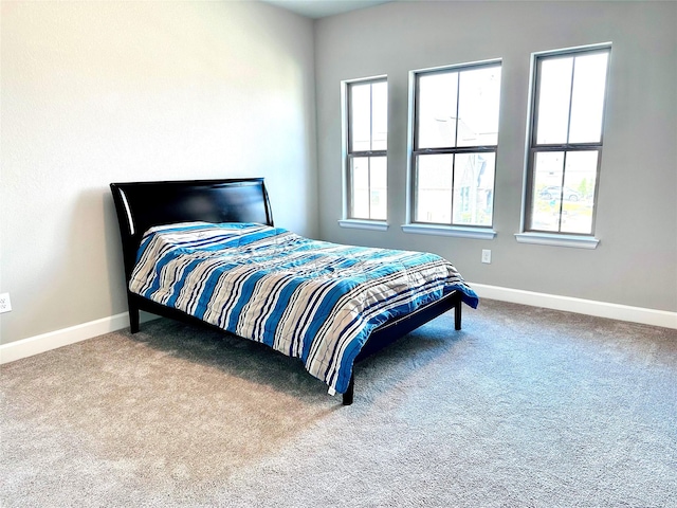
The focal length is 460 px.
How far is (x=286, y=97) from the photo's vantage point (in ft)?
15.1

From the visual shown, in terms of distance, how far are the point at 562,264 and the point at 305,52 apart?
322 cm

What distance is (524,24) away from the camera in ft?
11.8

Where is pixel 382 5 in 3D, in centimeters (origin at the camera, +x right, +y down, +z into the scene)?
(41, -232, 430)

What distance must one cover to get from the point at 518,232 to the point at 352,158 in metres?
1.88

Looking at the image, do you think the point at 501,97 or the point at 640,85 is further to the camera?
the point at 501,97

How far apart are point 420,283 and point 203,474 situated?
1624mm

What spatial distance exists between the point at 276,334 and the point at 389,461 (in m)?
0.92

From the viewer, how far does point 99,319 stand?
11.2 ft

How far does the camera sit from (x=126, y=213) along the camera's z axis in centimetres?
330

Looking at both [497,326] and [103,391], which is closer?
[103,391]

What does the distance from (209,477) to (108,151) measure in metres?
2.50

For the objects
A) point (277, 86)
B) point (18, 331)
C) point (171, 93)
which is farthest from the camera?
point (277, 86)

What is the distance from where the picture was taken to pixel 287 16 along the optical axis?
4.48 metres

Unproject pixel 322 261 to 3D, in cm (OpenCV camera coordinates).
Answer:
(-11, 5, 301)

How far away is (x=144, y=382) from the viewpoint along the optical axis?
2631 millimetres

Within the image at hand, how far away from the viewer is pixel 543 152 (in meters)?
3.73

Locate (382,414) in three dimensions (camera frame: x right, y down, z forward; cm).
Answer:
(21, 78, 225)

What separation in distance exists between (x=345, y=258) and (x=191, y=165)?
1676 mm

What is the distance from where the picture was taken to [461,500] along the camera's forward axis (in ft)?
5.47

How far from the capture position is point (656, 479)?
1.76 m

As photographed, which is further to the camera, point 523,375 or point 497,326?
point 497,326

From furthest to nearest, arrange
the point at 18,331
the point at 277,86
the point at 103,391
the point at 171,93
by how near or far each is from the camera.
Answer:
the point at 277,86
the point at 171,93
the point at 18,331
the point at 103,391
